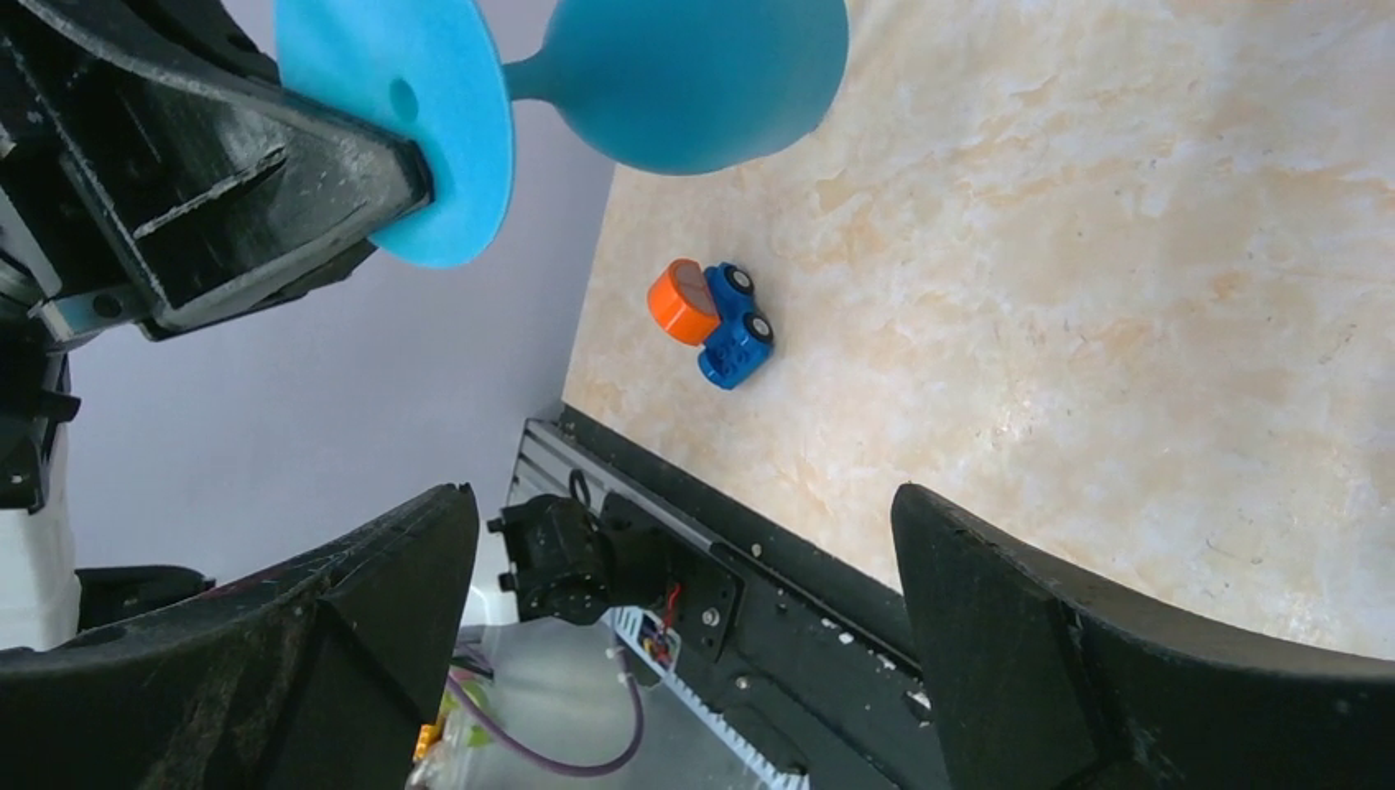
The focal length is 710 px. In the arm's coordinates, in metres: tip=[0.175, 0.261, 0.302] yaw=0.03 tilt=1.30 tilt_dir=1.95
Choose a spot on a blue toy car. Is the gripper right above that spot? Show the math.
Blue toy car: at (704, 308)
Going straight down, the gripper lands at: (1171, 550)
Offset right in the picture ≈ -0.263 m
Offset up in the picture ≈ 0.186 m
Picture right, in the arm's axes = (cos(yaw), sin(yaw)) = (cos(0.03), sin(0.03)) = (1.000, 0.030)
Picture up, in the arm's axes = (-sin(yaw), cos(yaw)) = (-0.030, 1.000)
Move = offset right × picture right + offset up × picture up = -0.263 × (1.000, 0.030) + 0.186 × (-0.030, 1.000) = (-0.269, 0.178) m
New position = tip + move = (0.175, 0.261) + (-0.269, 0.178) = (-0.094, 0.439) m
Length of the move = √((-0.269)² + 0.178²) = 0.323 m
Lined up (within 0.02 m)? 0.323 ≥ 0.02, so no
